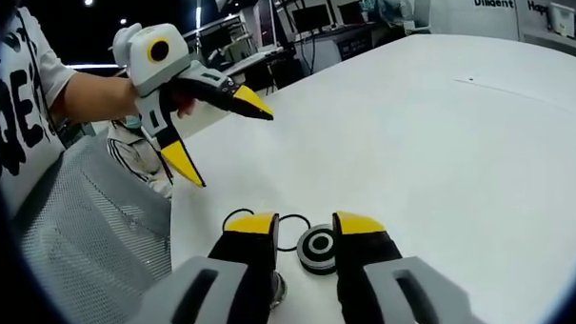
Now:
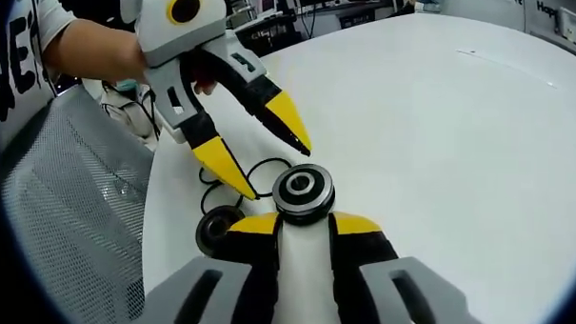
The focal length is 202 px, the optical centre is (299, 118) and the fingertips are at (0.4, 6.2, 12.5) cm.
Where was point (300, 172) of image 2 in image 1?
[320, 232]
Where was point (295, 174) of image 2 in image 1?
[316, 235]
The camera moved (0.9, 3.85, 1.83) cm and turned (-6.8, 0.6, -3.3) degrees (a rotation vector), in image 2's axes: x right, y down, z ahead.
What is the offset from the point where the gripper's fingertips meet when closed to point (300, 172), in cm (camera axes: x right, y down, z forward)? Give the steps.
Same point in image 1: (320, 232)
Lens distortion: too large to triangulate
Depth ≈ 13.7 cm
Right of the camera = (x − centre x) × depth ÷ focal length = (300 − 299) × 13.7 ÷ 202 = 0.1 cm
Down from the camera = (y − centre y) × depth ÷ focal length = (172 − 118) × 13.7 ÷ 202 = 3.7 cm
Offset = (right, down, depth) − fingertips = (0.1, 3.7, 13.7) − (0.4, 6.2, 12.5) = (-0.3, -2.5, 1.2) cm
Between the fingers? no
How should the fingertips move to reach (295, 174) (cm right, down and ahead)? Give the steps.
Same point in image 1: (316, 235)
Lens distortion: too large to triangulate
Depth ≈ 13.5 cm
Right of the camera ≈ -0.3 cm
Down from the camera ≈ 3.9 cm
Offset = (right, down, depth) − fingertips = (-0.3, 3.9, 13.5) − (0.4, 6.2, 12.5) = (-0.7, -2.3, 1.0) cm
Between the fingers? no
